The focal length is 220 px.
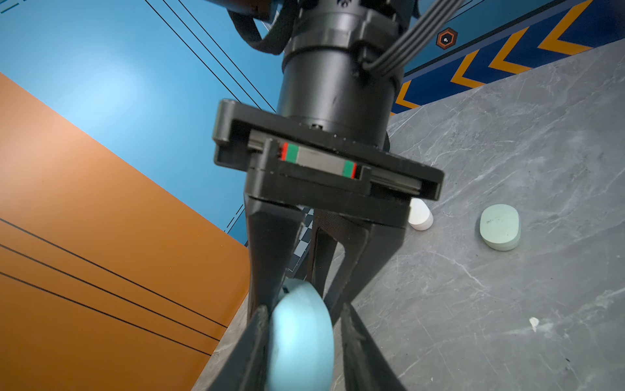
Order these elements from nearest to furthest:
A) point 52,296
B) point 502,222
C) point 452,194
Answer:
point 502,222, point 452,194, point 52,296

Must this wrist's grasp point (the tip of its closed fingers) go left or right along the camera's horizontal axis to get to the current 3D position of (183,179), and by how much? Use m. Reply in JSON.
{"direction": "left", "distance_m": 0.326}

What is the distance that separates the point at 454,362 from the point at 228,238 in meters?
0.563

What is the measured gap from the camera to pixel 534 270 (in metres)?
0.263

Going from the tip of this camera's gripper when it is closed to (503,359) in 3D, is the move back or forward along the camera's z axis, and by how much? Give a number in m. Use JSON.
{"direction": "forward", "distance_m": 0.144}

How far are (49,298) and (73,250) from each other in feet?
0.301

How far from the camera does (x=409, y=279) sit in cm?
35.6

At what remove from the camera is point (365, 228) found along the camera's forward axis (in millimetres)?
96

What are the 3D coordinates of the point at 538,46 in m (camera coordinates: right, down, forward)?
(0.495, -0.286, 0.461)

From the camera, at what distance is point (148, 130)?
54.7 centimetres

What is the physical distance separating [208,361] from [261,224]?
27.32 inches

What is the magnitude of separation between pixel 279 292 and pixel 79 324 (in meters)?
0.642

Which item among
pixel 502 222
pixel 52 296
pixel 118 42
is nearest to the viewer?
pixel 502 222

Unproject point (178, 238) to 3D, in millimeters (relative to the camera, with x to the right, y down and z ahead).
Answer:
(-330, 116, 574)

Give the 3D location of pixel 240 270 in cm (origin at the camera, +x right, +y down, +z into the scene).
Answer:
(-19.5, 22.6, 66.6)

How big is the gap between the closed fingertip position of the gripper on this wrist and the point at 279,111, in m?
0.086

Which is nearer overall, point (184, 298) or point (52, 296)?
point (52, 296)

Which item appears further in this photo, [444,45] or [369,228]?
[444,45]

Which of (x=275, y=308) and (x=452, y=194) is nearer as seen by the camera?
(x=275, y=308)

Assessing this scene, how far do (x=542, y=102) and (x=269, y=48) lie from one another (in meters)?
0.517

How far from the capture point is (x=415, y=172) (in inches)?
3.69

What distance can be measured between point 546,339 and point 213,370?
2.101ft

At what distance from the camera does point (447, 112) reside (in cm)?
53.0

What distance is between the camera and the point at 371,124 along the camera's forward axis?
0.302 ft

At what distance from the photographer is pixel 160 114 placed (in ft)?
1.843

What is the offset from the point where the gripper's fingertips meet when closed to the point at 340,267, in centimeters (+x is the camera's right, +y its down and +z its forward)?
(1.8, -1.6, 1.3)

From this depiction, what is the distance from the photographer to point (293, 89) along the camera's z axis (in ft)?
0.308
